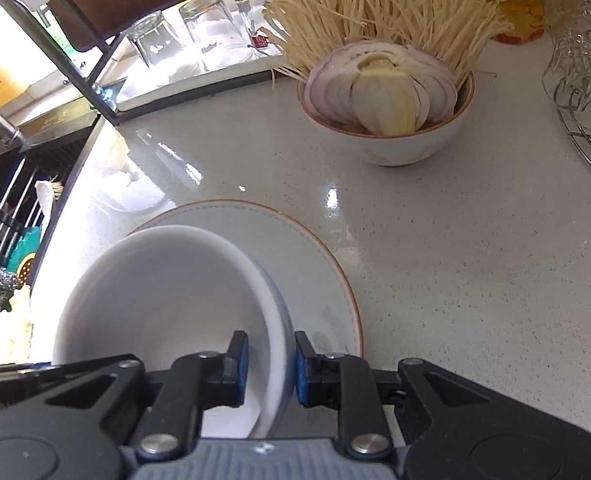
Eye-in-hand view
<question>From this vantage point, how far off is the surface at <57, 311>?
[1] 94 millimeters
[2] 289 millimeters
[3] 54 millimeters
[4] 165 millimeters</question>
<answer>2</answer>
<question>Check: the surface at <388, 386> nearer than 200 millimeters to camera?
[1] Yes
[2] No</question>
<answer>1</answer>
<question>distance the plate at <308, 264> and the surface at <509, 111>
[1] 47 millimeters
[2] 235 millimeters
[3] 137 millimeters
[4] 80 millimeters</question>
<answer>2</answer>
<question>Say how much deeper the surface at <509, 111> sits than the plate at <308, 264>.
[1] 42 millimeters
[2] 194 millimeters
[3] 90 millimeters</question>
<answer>3</answer>
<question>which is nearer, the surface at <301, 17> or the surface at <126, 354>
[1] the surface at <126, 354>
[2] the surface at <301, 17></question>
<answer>1</answer>
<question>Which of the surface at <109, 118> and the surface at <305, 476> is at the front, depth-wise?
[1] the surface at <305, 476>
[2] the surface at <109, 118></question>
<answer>1</answer>
